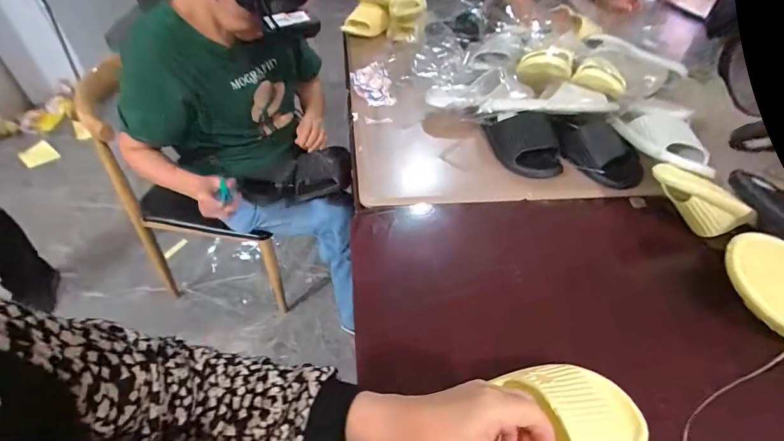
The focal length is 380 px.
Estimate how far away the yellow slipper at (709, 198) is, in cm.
60.1
